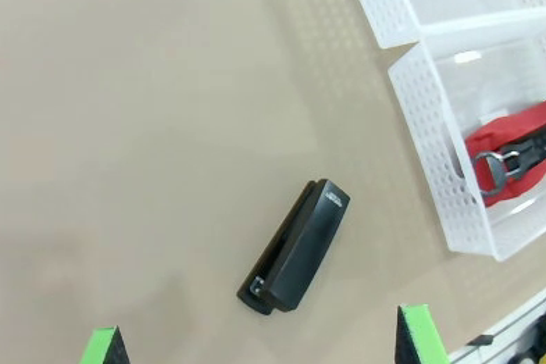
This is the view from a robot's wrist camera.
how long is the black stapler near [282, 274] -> It's 12.0 cm long.
